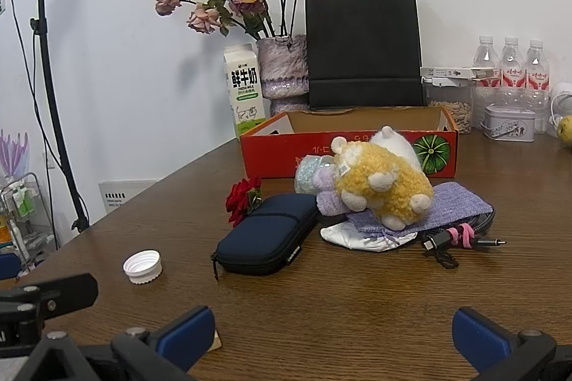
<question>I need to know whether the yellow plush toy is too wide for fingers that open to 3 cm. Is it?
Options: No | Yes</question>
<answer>Yes</answer>
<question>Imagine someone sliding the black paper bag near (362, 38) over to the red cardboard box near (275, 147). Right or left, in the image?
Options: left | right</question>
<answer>left</answer>
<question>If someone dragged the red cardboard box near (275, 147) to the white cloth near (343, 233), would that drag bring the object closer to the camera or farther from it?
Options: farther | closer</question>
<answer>closer</answer>
